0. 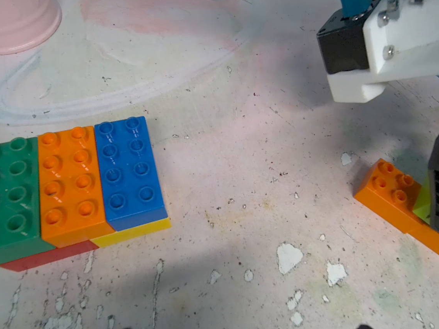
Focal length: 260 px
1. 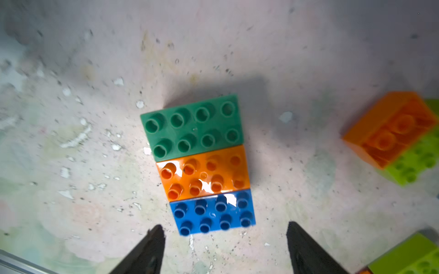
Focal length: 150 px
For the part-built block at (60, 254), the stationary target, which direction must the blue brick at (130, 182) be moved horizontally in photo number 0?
left
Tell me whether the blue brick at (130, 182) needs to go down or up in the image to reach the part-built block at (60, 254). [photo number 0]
down
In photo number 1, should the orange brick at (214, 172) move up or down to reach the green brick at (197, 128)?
up
